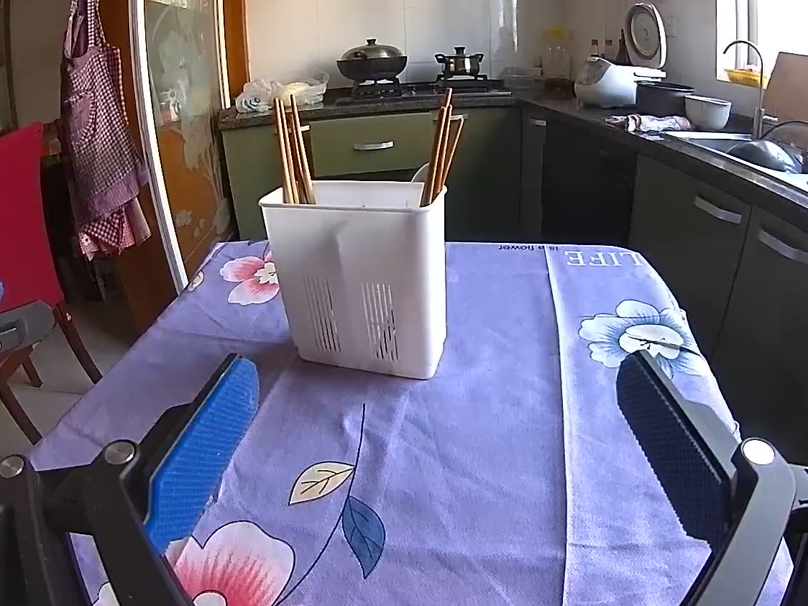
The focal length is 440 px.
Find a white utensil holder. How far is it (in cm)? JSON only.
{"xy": [357, 258], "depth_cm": 32.9}
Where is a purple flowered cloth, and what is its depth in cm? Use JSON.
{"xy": [469, 528], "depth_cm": 23.4}
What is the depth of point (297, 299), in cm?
36.5
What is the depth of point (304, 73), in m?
2.136
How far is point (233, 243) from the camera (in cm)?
66.2
